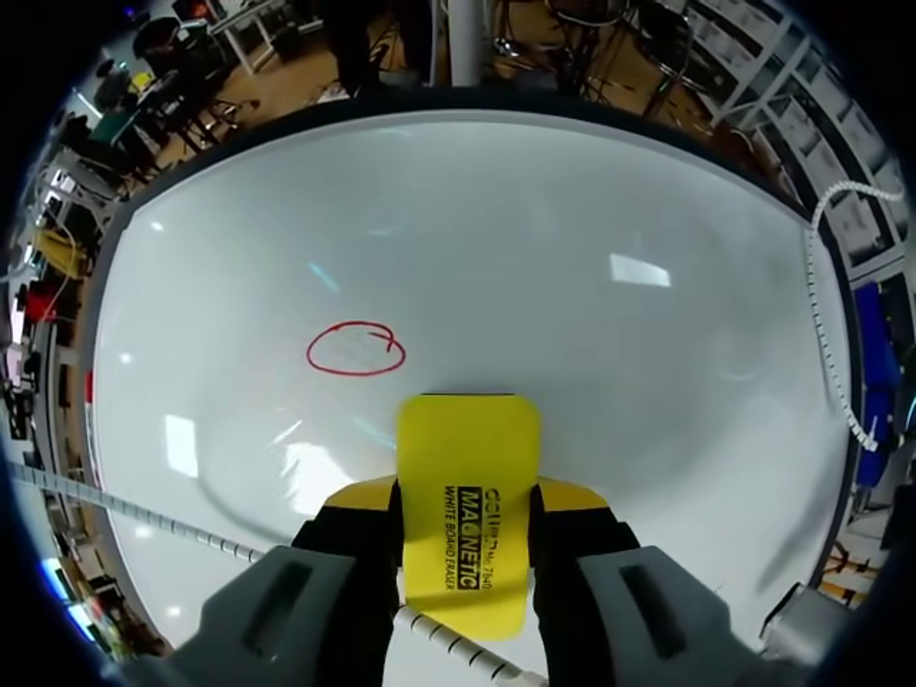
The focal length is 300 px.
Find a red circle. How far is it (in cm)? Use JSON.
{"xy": [354, 349], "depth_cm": 13.0}
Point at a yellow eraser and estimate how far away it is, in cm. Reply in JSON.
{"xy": [467, 487], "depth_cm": 8.9}
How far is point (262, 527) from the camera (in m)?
0.116
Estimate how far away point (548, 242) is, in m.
0.137
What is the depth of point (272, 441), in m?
0.124
